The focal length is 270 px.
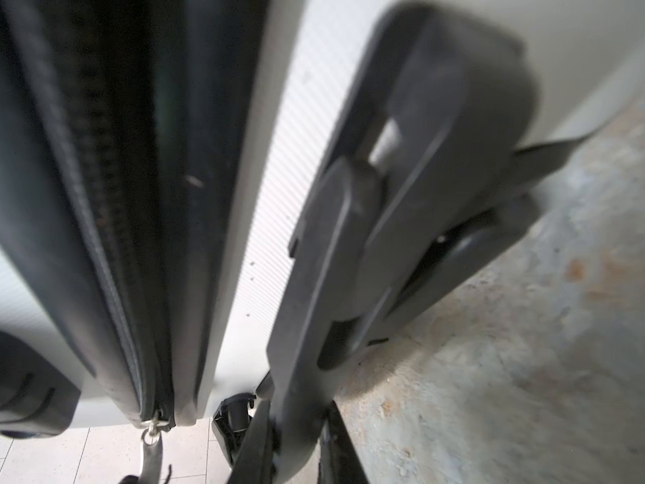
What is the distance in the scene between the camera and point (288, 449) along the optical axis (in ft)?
0.225

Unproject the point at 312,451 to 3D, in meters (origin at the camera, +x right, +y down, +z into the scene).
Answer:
(-0.003, 0.050, 0.066)

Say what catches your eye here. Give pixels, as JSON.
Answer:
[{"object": "black zipper band", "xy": [112, 251]}]

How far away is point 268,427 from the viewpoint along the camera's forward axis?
6.9 cm

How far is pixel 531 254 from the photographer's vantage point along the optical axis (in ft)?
0.290

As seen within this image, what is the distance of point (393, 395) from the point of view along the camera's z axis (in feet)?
0.429

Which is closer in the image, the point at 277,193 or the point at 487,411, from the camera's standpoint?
the point at 277,193

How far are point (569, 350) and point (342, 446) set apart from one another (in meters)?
0.063

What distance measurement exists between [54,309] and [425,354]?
4.94 inches

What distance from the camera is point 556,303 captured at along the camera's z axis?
8.1 centimetres

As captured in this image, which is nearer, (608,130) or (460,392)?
(608,130)

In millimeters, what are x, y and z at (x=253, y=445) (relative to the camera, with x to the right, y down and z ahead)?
(-17, 48, 63)

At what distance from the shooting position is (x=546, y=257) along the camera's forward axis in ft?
0.278

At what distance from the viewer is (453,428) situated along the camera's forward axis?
0.332 ft

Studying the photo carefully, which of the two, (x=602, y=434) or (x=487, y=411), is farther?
(x=487, y=411)

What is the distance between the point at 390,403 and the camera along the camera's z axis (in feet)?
0.431

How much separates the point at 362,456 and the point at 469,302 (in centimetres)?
10.2

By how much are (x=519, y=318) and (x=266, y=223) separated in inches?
3.14
